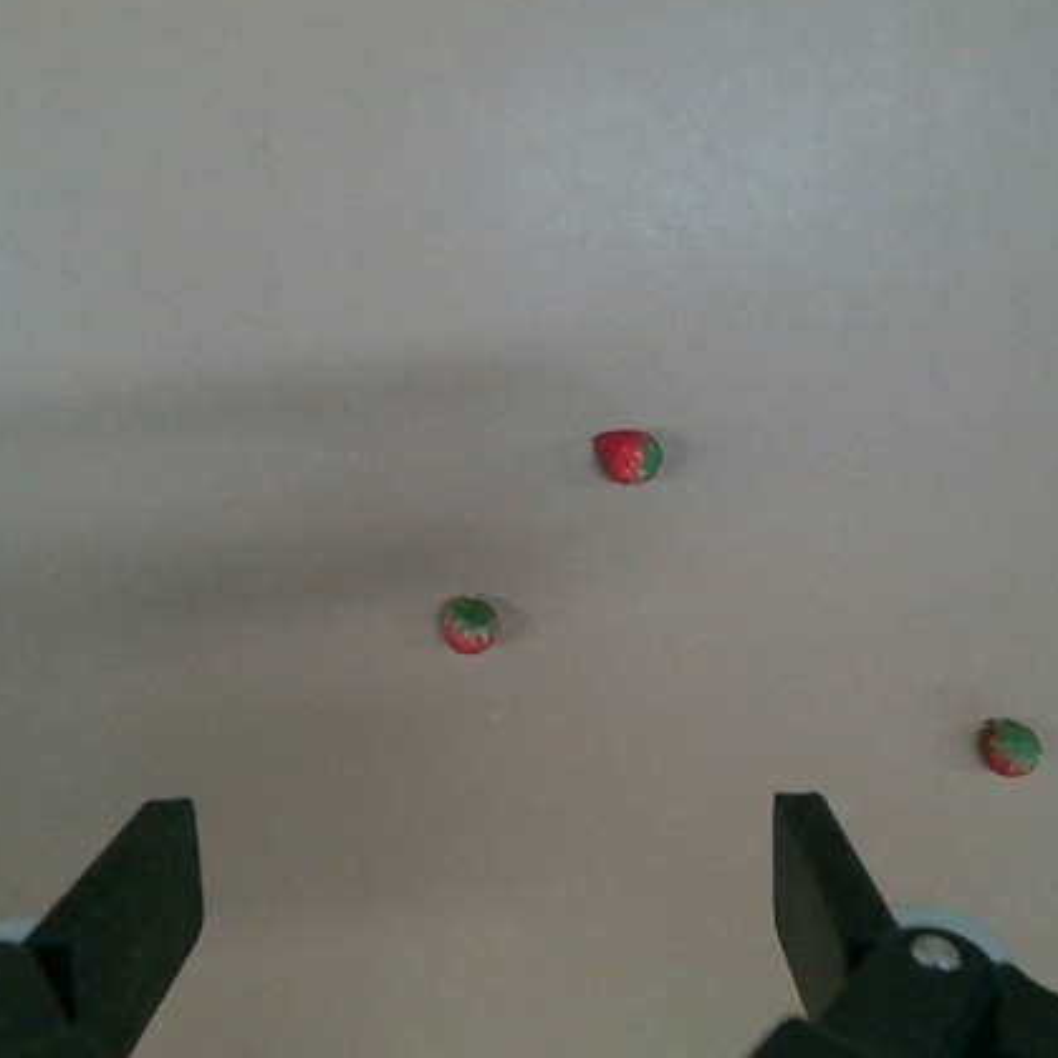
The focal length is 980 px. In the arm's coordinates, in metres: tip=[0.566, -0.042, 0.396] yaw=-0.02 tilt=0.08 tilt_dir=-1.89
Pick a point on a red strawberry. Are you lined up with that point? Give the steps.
Red strawberry: pixel (627, 453)
Where the gripper would land: (541, 426)
Error right in the picture ≈ 0.049 m
Error up in the picture ≈ -0.014 m
Picture right, in the arm's axes = (cos(yaw), sin(yaw)) = (cos(-0.02), sin(-0.02)) = (1.000, -0.020)
Picture up, in the arm's axes = (-sin(yaw), cos(yaw)) = (0.020, 1.000)
Move = error right × picture right + error up × picture up = 0.049 × (1.000, -0.020) + (-0.014) × (0.020, 1.000) = (0.049, -0.015) m
Goal = tip + move = (0.566, -0.042) + (0.049, -0.015) = (0.615, -0.057) m
Length of the move = √(0.049² + (-0.015)²) = 0.051 m
Lined up (within 0.02 m)? 0.051 ≥ 0.02, so no
